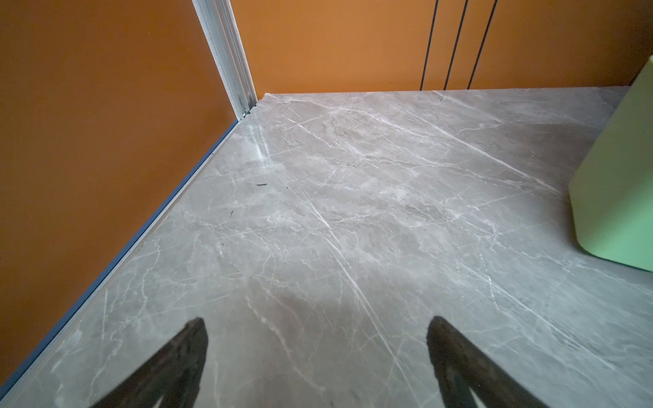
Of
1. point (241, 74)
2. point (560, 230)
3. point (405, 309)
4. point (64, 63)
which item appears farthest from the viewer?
point (241, 74)

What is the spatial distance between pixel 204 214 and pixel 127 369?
134mm

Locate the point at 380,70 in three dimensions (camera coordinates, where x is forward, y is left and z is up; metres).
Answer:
(0.394, -0.108, 0.209)

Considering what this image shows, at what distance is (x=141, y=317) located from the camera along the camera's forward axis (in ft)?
0.604

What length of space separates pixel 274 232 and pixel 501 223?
205 millimetres

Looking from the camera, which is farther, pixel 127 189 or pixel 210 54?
pixel 210 54

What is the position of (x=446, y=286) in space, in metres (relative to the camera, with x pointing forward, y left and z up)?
(0.170, -0.096, -0.060)

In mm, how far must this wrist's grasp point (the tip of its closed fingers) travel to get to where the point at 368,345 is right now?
78

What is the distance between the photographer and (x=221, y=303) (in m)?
0.183

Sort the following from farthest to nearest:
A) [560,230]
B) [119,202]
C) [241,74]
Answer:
[241,74], [119,202], [560,230]

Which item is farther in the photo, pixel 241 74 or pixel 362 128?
pixel 241 74

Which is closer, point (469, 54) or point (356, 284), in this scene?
point (356, 284)

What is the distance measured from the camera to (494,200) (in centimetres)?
21.6

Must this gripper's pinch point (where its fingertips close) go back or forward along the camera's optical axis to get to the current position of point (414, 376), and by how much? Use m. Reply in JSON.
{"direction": "forward", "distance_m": 0.044}

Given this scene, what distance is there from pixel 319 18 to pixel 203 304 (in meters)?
0.405

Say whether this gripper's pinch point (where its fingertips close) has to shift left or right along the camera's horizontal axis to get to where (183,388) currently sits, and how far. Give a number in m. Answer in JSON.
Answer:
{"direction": "left", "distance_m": 0.046}

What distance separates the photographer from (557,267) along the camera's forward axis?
0.554ft

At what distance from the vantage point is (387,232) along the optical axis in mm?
208

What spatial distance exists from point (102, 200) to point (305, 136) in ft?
0.820

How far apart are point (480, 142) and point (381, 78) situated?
204 millimetres

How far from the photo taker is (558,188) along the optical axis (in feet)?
0.706

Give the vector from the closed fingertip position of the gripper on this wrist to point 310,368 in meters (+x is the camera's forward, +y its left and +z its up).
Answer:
(0.054, 0.004, -0.051)

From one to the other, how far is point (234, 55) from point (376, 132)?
298 mm

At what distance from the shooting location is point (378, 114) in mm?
347

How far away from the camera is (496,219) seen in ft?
0.663

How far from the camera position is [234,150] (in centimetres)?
33.0

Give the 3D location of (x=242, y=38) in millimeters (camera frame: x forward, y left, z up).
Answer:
(413, 137, 273)
